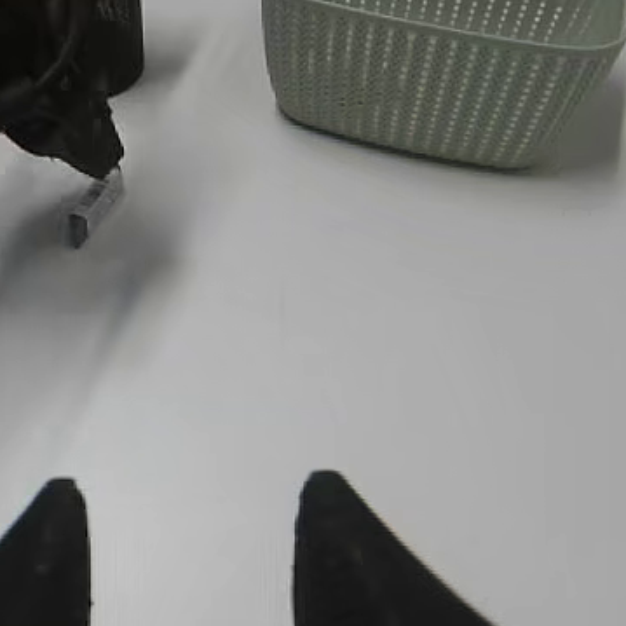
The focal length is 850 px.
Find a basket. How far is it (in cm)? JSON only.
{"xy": [466, 70], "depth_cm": 45.2}
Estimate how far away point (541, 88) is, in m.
0.449
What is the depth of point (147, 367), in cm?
41.5
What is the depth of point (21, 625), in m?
0.081
